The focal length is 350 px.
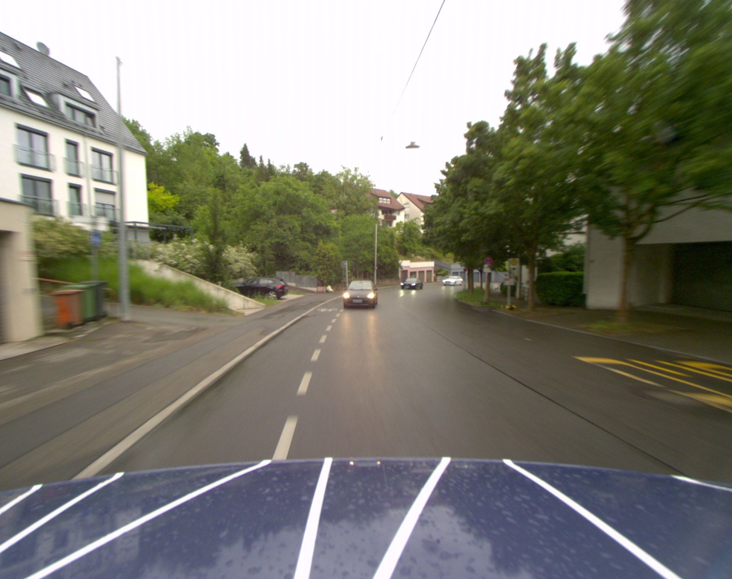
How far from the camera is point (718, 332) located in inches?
444

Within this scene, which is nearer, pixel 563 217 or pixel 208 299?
pixel 208 299

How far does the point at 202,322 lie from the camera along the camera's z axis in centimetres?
1188

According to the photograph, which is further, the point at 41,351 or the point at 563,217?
the point at 563,217

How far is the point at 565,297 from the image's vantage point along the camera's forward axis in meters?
19.7

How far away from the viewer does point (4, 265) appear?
248 inches

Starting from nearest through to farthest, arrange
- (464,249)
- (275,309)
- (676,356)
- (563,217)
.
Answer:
(676,356), (563,217), (275,309), (464,249)

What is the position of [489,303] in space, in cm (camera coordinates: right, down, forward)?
(770, 87, 2355)

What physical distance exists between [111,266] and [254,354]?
31.5 feet

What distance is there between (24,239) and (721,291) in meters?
20.9

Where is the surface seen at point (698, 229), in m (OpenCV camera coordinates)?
(10.85, -2.00, 12.80)

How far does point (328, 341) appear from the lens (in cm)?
934

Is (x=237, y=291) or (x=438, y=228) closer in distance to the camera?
(x=237, y=291)

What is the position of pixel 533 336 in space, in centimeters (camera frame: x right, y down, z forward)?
(501, 142, 1136)

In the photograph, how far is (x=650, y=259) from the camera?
15527 millimetres

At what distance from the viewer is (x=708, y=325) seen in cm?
1238

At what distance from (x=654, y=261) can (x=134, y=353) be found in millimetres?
18864

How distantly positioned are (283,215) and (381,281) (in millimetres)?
19343

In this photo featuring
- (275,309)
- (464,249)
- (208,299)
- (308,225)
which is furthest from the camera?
(308,225)

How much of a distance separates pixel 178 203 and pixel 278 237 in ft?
102

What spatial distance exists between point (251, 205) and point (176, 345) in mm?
29257

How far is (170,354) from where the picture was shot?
7397 mm

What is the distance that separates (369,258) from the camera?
48.0 m
